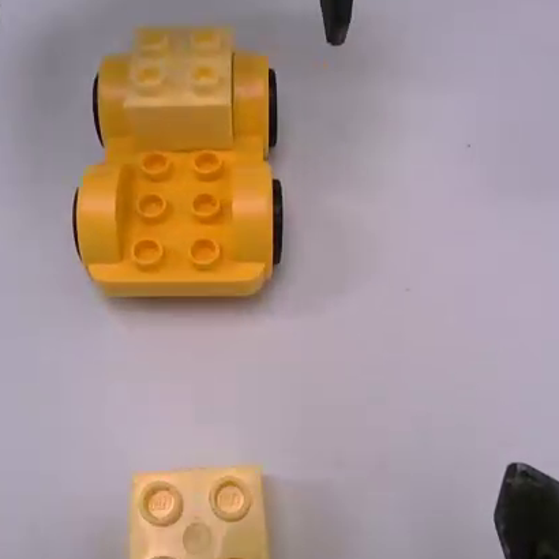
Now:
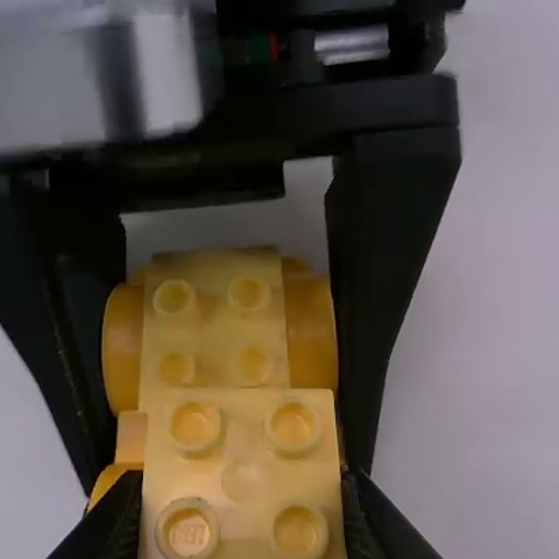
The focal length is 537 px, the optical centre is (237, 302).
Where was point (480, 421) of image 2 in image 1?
[367, 204]
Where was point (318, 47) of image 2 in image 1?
out of view
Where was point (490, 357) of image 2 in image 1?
[378, 163]
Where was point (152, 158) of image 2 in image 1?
out of view
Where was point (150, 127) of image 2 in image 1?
out of view
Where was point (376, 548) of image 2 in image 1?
on the gripper
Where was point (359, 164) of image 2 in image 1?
out of view
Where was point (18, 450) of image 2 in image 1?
[3, 228]
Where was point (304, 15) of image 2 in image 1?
out of view
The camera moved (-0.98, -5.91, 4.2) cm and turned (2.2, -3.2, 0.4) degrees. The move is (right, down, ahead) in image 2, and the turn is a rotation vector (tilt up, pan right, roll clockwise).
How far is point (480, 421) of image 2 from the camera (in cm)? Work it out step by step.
In image 1: (367, 204)
Lens distortion: small
Without the rotation = (367, 204) rotated by (-2.2, 3.2, -0.4) degrees = (398, 223)
Shift in y = 223 - 421 = -198 px
Pixels from centre = 223 - 302 = -79 px
Depth = (focal length * move down - pixels from centre * move ahead) / shift = (537 * (-5.91) - (-79) * 4.2) / (-198) = (-3173.67 - (-331.8)) / (-198) = -2841.87 / (-198) = 14.4 cm
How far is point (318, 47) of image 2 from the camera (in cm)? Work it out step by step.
In image 1: out of view, so can't triangulate
Depth by eye ≈ 10.0 cm
